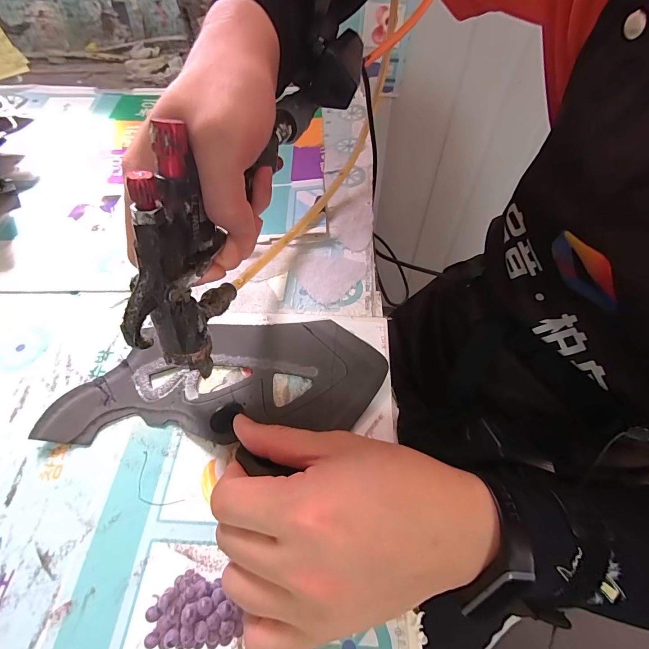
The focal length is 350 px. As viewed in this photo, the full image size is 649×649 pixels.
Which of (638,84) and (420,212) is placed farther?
(420,212)

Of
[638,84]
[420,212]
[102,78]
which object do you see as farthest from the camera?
[420,212]

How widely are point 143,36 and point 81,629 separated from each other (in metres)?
0.80

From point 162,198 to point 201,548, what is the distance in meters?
0.19

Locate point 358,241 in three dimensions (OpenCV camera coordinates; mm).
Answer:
(33, -81, 341)

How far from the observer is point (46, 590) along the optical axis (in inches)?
7.56

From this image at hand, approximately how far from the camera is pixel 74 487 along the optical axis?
0.22 meters

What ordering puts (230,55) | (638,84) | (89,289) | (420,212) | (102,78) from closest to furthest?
(230,55)
(638,84)
(89,289)
(102,78)
(420,212)

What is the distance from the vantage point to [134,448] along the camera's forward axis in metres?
0.23

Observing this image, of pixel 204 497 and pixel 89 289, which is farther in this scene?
pixel 89 289

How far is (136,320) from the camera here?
168 millimetres

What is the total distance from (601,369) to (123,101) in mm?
672

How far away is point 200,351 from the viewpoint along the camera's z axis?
0.712 feet

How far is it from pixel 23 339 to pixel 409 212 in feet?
2.72

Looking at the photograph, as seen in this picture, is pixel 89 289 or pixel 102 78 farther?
pixel 102 78

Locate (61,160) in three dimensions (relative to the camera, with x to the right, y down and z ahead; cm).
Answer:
(-32.0, -20.0, 42.8)

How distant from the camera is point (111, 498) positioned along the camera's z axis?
0.22 meters

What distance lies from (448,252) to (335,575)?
922 millimetres

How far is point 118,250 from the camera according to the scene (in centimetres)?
33.5

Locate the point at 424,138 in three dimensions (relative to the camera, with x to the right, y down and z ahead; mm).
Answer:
(220, -408, 773)

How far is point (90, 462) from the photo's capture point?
9.02 inches

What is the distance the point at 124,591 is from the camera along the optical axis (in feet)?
0.63

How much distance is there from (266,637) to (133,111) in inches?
23.73
